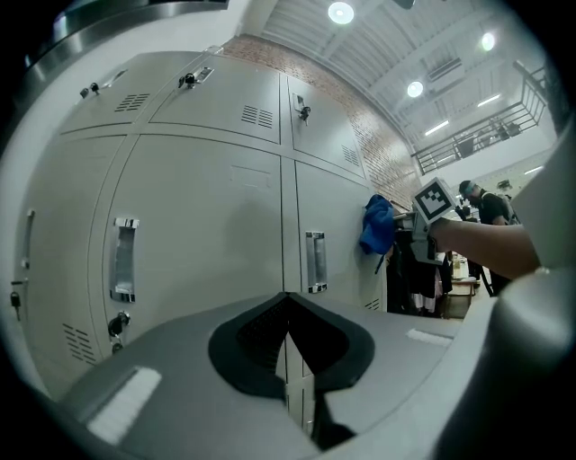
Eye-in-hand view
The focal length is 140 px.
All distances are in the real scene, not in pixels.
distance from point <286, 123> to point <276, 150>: 107 millimeters
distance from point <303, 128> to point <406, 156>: 4733 millimeters
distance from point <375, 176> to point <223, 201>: 2106 millimeters
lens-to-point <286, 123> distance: 279 millimeters
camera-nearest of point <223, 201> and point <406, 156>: point <223, 201>
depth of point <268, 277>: 189 millimeters
